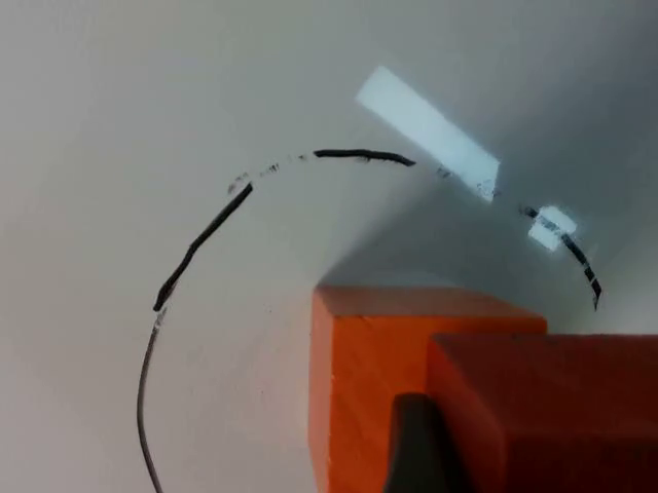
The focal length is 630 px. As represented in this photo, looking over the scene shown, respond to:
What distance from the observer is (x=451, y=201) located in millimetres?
194

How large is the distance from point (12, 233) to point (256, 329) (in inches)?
2.92

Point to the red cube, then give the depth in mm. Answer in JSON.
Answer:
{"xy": [555, 411], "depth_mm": 85}

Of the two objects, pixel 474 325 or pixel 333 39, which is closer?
pixel 474 325

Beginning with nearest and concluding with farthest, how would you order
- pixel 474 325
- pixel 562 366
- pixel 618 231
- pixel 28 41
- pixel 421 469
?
pixel 421 469 < pixel 562 366 < pixel 474 325 < pixel 28 41 < pixel 618 231

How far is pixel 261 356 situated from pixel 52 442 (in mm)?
65

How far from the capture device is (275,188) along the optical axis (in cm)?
18.7

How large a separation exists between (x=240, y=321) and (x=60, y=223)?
58mm

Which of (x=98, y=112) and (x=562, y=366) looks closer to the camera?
(x=562, y=366)

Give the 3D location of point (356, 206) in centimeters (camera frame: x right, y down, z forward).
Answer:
(0.7, -1.5, 19.0)

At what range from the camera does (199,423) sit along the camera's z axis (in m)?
0.19

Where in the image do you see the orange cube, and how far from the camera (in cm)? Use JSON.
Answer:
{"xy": [365, 380], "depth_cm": 13.7}

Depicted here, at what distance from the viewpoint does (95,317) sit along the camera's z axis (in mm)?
184

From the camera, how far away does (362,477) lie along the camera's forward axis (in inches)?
5.46

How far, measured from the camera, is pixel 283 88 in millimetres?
186

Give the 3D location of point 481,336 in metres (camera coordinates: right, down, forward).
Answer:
(0.030, 0.016, 0.126)

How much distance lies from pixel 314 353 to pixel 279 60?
0.283 ft

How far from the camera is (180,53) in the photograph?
0.600ft

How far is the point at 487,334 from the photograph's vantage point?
0.13 meters
